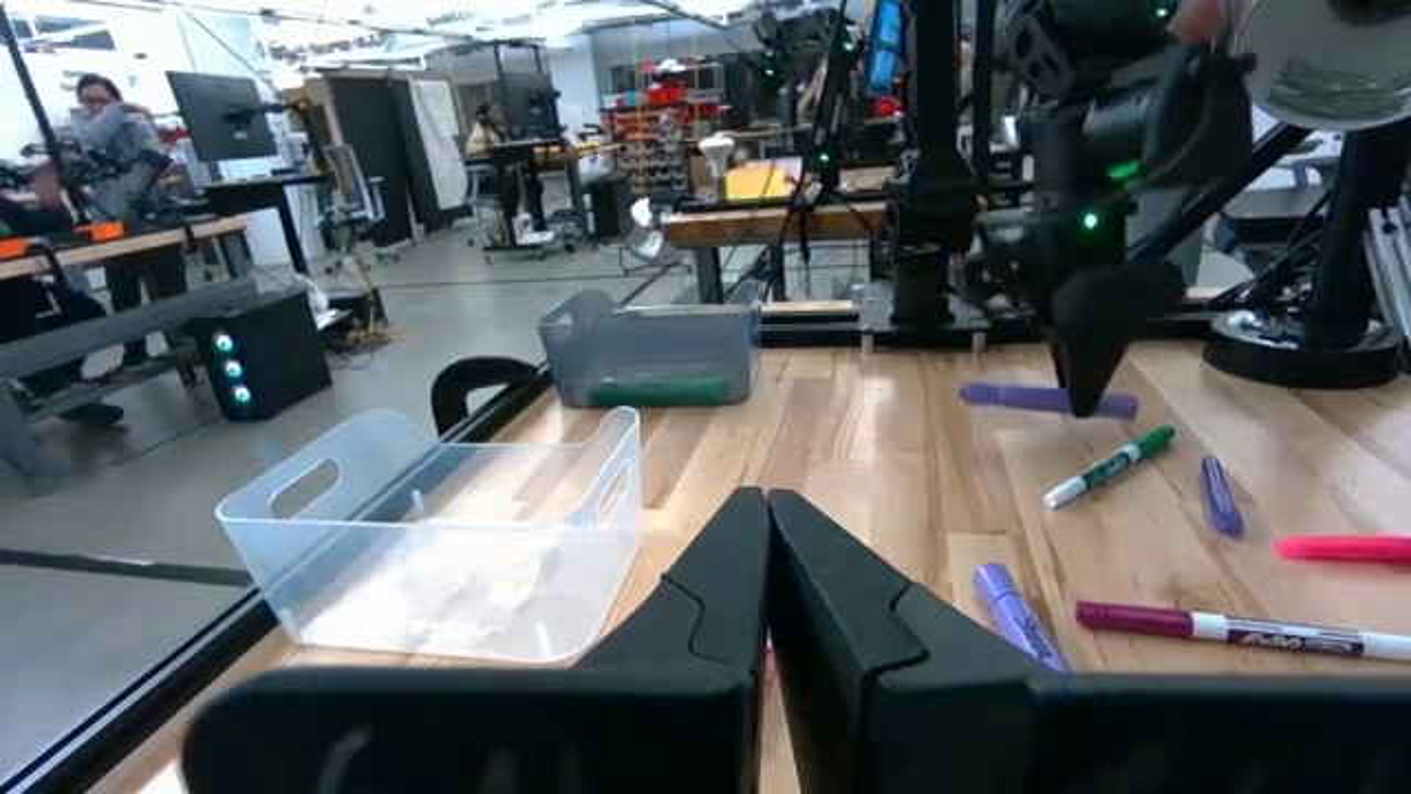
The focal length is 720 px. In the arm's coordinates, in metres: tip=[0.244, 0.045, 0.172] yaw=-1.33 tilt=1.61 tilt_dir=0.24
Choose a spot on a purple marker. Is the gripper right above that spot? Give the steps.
Purple marker: at (1010, 614)
Where the gripper would land: below the picture
Error right in the picture ≈ 0.116 m
Error up in the picture ≈ 0.190 m
Picture right, in the arm's axes = (cos(yaw), sin(yaw)) = (cos(-1.33), sin(-1.33)) = (0.238, -0.971)
Picture up, in the arm's axes = (-sin(yaw), cos(yaw)) = (0.971, 0.238)
Move = error right × picture right + error up × picture up = 0.116 × (0.238, -0.971) + 0.190 × (0.971, 0.238) = (0.212, -0.067) m
Goal = tip + move = (0.244, 0.045) + (0.212, -0.067) = (0.456, -0.022) m
Length of the move = √(0.212² + (-0.067)²) = 0.222 m
Lined up (within 0.02 m)? 0.222 ≥ 0.02, so no
